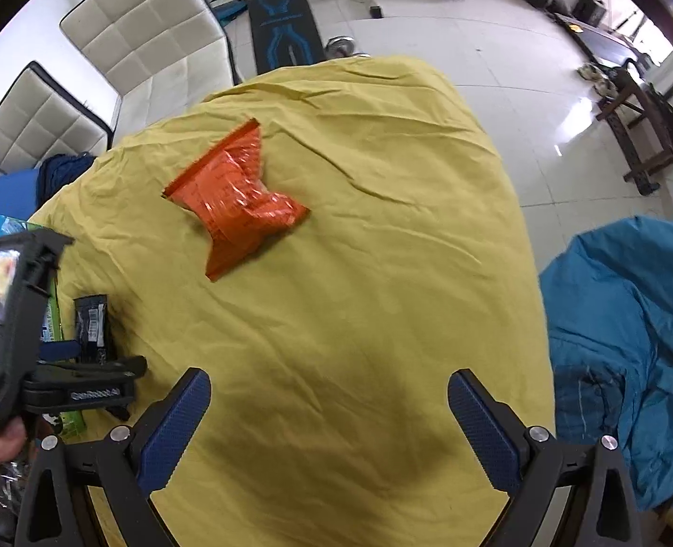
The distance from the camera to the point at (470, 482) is 158 mm.
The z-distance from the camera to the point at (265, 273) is 194 mm.
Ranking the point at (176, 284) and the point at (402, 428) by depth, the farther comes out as the point at (176, 284).
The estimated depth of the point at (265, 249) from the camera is 195 mm.
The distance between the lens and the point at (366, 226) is 186 mm.
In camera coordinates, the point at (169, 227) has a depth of 207 mm.
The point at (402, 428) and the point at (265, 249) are 152 mm apart.
